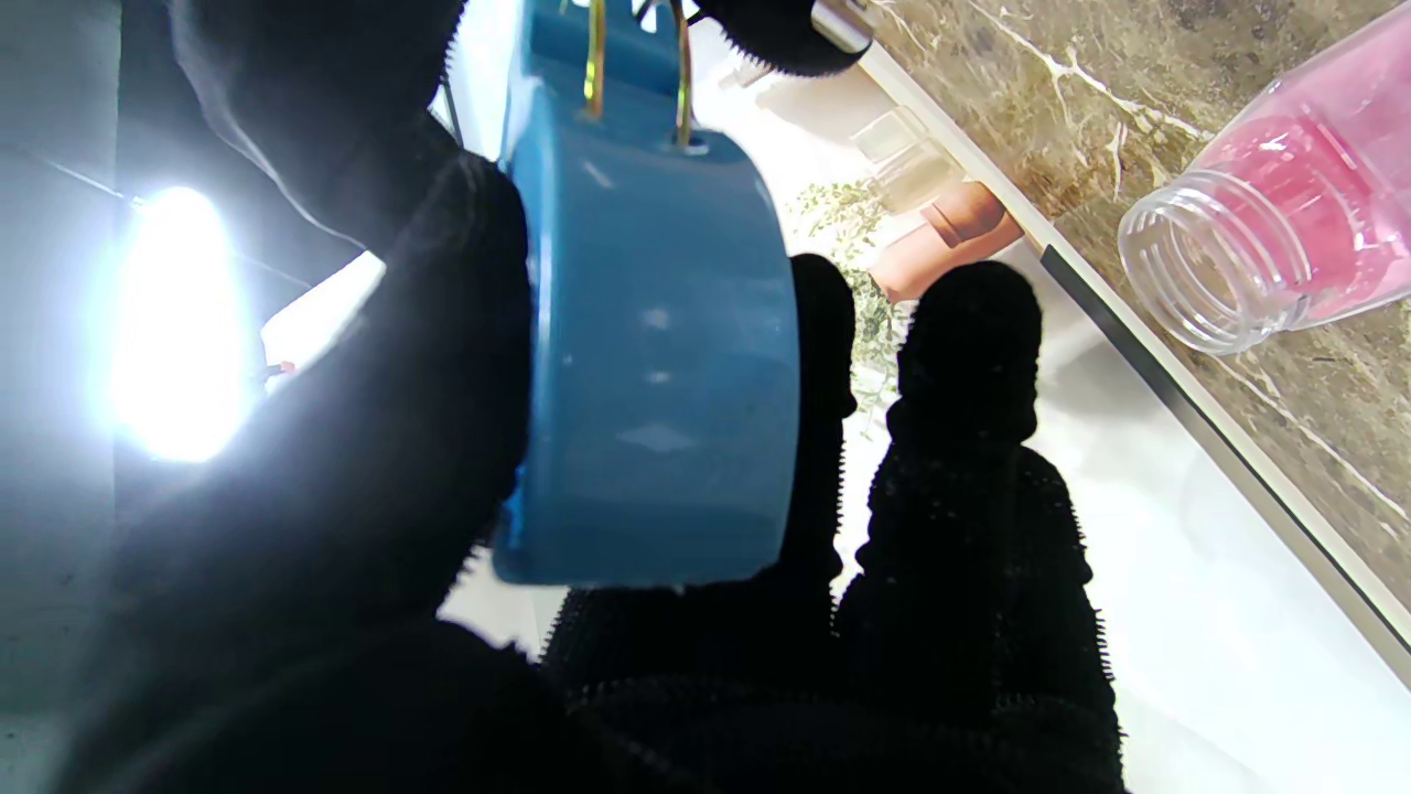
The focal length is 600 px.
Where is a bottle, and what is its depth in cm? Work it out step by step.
Pixel: (1279, 232)
Edge pixels: (1248, 105), (1371, 309)
Apparent span = √((1371 − 1248)² + (309 − 105)²) = 238 px
Physical span ≈ 5.7 cm
Distance = focal length × physical span ÷ apparent span = 600 × 5.7 ÷ 238 = 14.4 cm
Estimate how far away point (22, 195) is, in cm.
205.7
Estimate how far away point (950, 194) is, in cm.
67.1
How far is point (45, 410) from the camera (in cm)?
187.5
